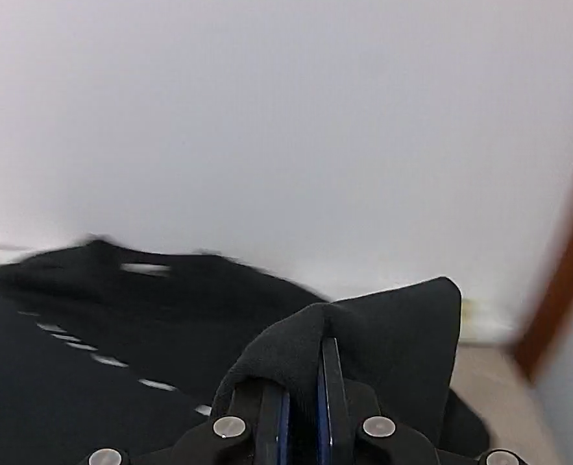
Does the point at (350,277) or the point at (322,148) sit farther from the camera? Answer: point at (350,277)
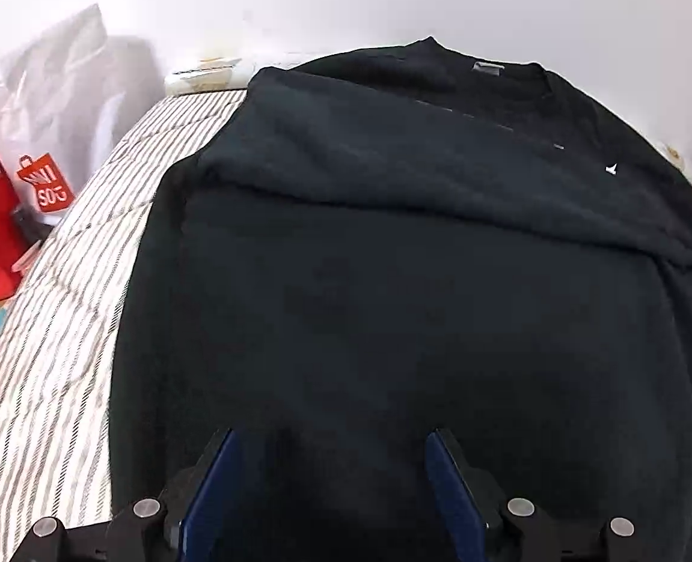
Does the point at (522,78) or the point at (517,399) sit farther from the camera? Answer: point at (522,78)
